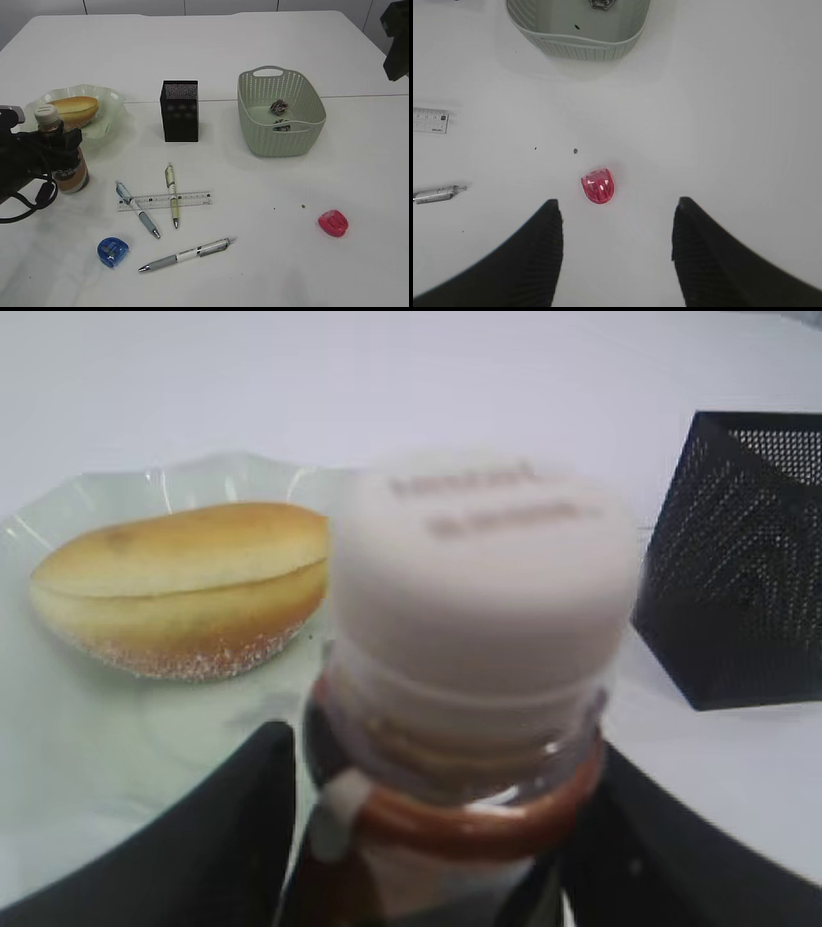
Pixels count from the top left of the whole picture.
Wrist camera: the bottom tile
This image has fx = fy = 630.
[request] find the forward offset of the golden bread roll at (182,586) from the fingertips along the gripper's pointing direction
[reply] 117 millimeters
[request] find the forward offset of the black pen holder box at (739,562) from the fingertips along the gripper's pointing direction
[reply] 137 millimeters
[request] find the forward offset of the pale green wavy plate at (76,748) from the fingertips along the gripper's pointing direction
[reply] 88 millimeters
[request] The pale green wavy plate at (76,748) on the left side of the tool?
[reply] yes
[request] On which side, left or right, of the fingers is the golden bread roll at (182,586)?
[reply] left
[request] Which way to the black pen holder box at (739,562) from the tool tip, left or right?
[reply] right
